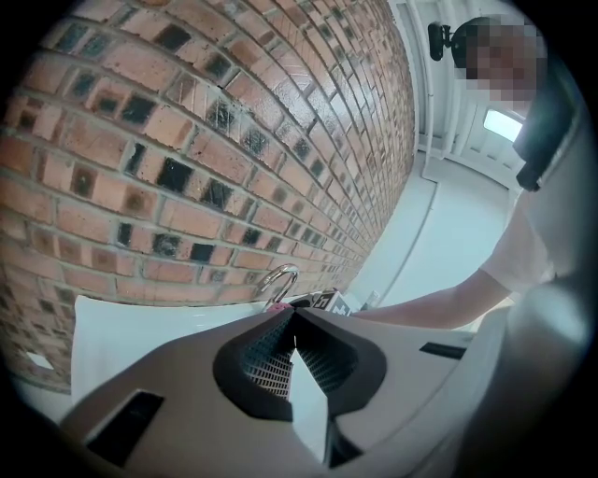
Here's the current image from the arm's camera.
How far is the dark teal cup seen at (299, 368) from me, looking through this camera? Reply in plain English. I can't see the dark teal cup here.
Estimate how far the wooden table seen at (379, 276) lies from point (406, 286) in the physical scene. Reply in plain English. I don't see a wooden table.
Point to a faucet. (291, 281)
